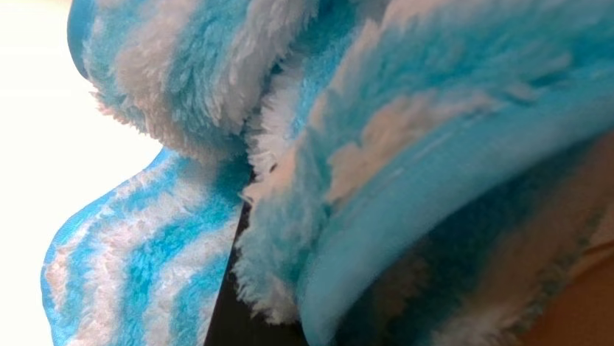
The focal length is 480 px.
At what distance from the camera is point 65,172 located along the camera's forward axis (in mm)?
391

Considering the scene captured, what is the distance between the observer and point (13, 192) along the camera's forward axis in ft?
1.264

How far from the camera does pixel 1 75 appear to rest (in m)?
0.446

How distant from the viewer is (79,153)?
0.399 meters

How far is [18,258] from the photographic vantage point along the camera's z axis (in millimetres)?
358

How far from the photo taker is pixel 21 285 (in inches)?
13.71

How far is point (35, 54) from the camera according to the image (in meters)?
0.453
